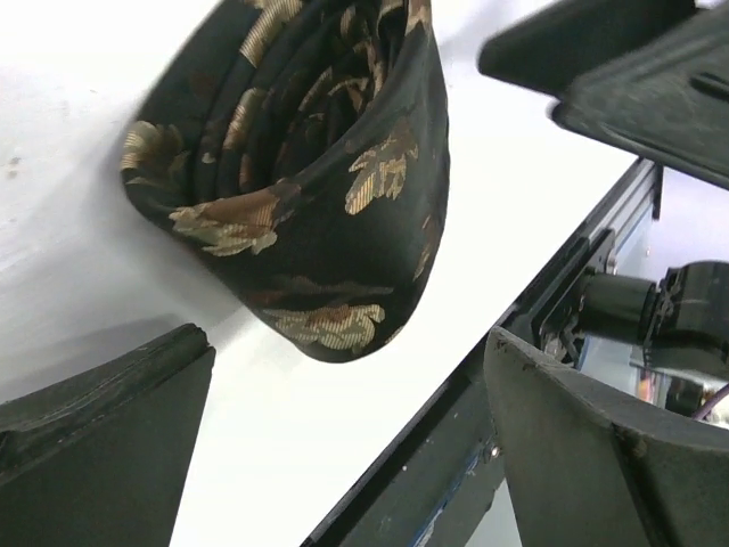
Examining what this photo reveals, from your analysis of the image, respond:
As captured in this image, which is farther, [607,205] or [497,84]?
[607,205]

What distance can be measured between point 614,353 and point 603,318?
0.138m

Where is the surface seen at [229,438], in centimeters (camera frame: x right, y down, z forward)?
(-5.0, 6.1, 18.3)

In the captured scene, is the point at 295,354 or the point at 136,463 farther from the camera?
the point at 295,354

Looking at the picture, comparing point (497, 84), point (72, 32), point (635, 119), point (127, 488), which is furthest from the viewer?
point (497, 84)

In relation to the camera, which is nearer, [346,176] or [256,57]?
[346,176]

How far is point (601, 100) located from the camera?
140mm

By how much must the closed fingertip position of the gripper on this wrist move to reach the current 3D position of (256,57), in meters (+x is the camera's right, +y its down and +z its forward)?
(-0.028, -0.085, 0.004)

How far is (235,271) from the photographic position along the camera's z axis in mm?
116

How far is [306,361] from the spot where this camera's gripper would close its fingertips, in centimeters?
6.4

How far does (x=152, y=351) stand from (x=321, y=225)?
51mm

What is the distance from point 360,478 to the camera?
0.834ft

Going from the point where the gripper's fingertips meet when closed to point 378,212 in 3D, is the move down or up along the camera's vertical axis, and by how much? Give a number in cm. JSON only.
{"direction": "up", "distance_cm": 3.3}

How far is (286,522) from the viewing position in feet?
0.709

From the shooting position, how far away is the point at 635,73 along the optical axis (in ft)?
0.447

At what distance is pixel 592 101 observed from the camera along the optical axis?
14.0cm

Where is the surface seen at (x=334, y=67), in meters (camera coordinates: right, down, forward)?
(-0.010, -0.068, 0.164)

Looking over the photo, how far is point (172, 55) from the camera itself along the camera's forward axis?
14.2 centimetres

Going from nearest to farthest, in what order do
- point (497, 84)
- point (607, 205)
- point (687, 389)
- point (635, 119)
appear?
point (635, 119)
point (497, 84)
point (607, 205)
point (687, 389)

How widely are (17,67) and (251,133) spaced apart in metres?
0.060

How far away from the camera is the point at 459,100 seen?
0.855ft

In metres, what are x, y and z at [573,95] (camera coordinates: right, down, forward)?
(0.059, -0.051, 0.140)

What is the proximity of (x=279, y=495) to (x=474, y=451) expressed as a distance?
0.190 m

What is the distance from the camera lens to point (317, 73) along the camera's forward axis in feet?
0.535

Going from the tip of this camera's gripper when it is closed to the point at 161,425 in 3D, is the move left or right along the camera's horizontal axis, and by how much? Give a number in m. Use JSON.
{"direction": "left", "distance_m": 0.041}

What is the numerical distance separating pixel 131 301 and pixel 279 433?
3.47 inches
